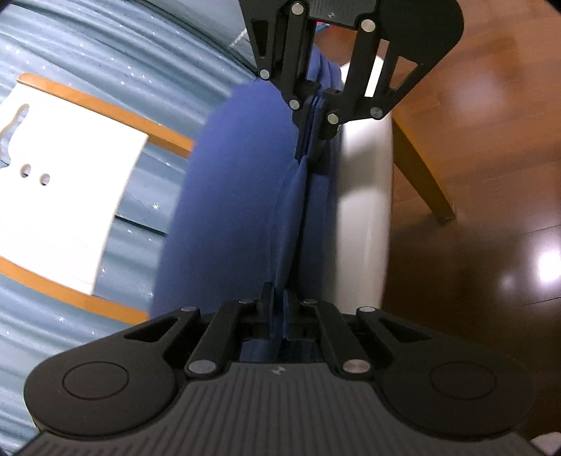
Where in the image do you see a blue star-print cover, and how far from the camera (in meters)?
(105, 62), 0.956 meters

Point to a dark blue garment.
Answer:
[238,196]

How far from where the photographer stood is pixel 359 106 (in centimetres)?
11.6

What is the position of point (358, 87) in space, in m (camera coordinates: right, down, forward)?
(0.036, -0.066, 0.104)

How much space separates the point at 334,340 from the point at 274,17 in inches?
5.33

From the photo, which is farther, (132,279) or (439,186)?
(132,279)

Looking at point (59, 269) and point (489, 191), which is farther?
point (489, 191)

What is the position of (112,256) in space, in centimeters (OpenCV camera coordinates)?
(-75.4, 11.7, 98.4)

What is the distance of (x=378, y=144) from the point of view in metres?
0.20

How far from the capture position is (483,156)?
1.571 ft

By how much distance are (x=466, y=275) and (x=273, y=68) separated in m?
0.55

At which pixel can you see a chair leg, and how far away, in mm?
(424,175), 385 mm

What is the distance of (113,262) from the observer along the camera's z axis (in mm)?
985

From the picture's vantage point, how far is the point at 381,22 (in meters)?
0.07

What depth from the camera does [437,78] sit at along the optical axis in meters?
0.63

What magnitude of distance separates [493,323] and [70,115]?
0.92m

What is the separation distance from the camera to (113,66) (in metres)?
0.99

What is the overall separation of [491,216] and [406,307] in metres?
0.28

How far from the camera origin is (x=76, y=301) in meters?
0.33

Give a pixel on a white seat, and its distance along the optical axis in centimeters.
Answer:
(364, 210), 18.6 centimeters

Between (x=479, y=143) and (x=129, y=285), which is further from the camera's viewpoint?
(x=129, y=285)
